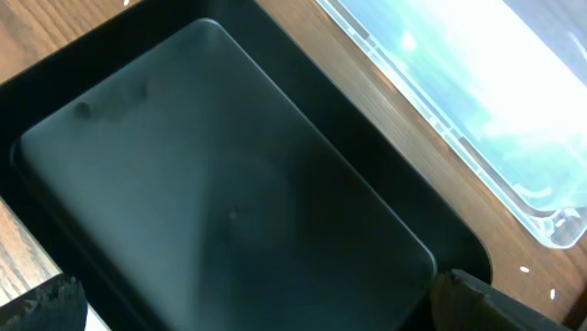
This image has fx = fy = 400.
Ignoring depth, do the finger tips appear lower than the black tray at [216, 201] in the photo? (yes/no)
Yes.
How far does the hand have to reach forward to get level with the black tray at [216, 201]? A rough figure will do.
Approx. 15 centimetres.
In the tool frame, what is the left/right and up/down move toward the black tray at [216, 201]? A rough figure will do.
2 centimetres left, then 7 centimetres down.
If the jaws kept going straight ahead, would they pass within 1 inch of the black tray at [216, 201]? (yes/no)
No.
